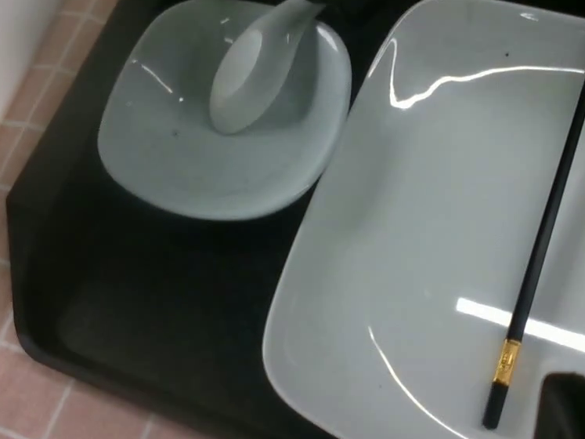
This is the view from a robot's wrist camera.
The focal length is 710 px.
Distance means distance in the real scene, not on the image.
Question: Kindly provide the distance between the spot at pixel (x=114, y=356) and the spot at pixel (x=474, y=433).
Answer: About 7 in

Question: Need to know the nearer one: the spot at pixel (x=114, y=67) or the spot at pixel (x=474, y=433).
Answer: The spot at pixel (x=474, y=433)

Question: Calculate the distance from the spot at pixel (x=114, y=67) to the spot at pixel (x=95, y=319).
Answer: About 5 in

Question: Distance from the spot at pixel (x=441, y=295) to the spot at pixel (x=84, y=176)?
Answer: About 8 in

